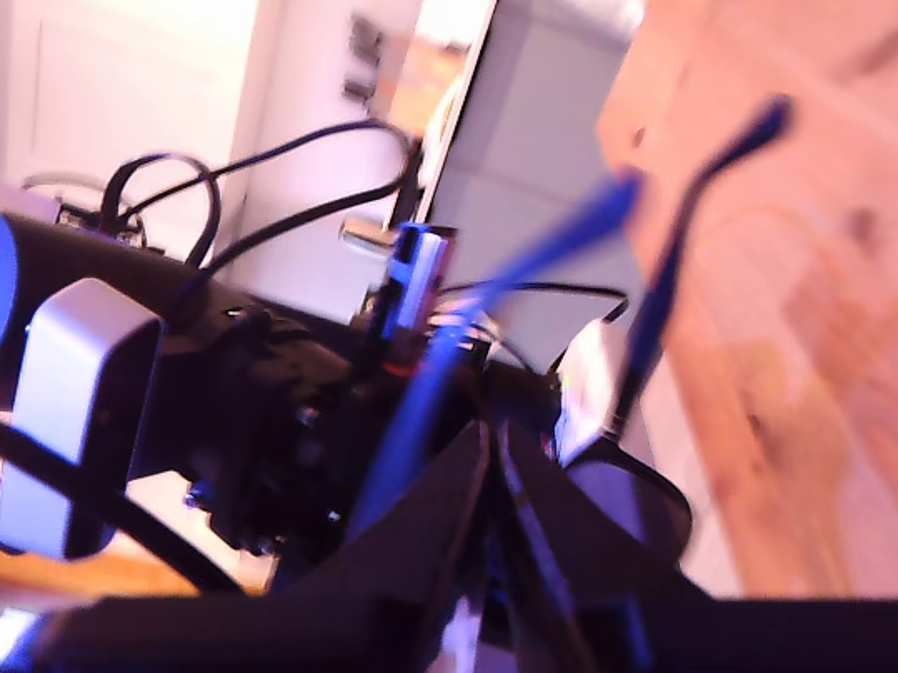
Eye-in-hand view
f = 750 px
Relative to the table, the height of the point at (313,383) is 0.187m.
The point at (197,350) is 0.228m above the table.
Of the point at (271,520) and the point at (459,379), the point at (271,520) is higher.
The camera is 0.175m above the table.
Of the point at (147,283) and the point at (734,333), the point at (147,283) is higher.
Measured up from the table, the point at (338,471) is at 0.172m.
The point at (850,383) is 0.000m above the table.
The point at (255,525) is 0.191m above the table.
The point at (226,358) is 0.218m above the table.
